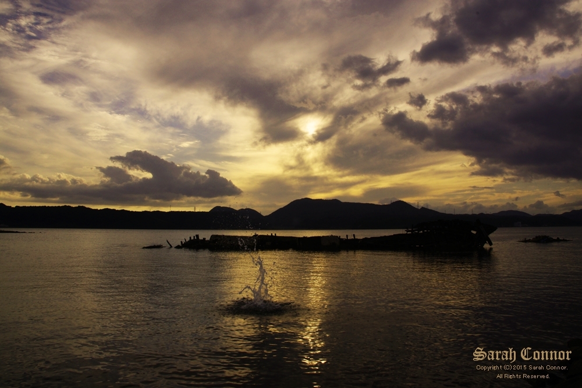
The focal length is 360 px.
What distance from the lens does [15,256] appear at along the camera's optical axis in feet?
180

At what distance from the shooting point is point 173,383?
10.5 m

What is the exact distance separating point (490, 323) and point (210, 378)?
13041 millimetres

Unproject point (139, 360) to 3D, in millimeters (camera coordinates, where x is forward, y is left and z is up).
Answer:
(12258, 5143, -5666)

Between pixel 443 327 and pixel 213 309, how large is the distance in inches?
454

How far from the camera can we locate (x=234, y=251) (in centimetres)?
6775

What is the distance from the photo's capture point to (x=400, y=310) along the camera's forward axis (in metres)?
18.9

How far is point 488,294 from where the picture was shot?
2383cm

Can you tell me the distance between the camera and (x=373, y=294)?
23312 millimetres

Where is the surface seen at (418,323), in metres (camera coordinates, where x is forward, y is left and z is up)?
(16.48, -5.80, -5.89)

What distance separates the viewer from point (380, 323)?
16375 mm

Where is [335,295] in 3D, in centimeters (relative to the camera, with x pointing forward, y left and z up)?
(2316, -285, -653)

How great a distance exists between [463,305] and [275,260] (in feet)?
104

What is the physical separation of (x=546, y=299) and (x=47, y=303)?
2980cm

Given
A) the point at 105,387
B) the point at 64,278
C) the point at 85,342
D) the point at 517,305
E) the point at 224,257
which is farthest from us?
the point at 224,257

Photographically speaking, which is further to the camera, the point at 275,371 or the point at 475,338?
the point at 475,338

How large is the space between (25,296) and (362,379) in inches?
909

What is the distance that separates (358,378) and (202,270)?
30.2m

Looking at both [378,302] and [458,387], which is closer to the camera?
[458,387]

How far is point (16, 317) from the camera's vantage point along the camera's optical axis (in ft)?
59.0

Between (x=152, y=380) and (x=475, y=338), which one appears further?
(x=475, y=338)

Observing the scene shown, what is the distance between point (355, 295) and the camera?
906 inches

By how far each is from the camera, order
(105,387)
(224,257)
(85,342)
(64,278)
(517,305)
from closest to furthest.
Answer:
(105,387) → (85,342) → (517,305) → (64,278) → (224,257)
